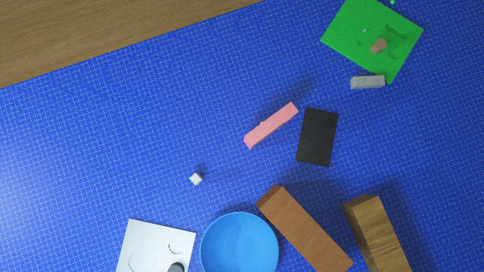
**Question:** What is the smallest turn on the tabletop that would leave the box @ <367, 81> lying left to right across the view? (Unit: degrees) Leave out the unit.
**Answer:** 3

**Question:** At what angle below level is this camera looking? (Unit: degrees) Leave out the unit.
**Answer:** 84

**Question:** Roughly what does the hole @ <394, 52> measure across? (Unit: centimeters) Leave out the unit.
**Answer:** 3.3

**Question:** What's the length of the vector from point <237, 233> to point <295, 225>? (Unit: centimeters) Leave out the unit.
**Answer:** 17.4

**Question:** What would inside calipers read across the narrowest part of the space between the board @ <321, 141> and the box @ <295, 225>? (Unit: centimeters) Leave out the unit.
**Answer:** 7.3

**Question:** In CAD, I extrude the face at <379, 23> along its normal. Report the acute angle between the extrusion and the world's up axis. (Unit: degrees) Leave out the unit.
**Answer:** 0

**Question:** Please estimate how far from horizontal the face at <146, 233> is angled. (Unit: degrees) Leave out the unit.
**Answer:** 0

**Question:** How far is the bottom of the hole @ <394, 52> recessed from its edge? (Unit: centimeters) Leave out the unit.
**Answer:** 0.5

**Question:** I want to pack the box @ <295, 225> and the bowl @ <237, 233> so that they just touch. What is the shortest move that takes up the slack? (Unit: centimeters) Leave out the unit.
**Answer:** 0.9

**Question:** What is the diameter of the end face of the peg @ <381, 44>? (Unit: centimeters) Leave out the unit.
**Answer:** 2.6

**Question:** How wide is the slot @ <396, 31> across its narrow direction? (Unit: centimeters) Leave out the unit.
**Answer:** 1.5

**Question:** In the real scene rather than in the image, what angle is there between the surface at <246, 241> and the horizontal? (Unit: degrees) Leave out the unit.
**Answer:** 0

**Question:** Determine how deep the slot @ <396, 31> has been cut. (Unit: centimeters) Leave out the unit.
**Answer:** 0.7

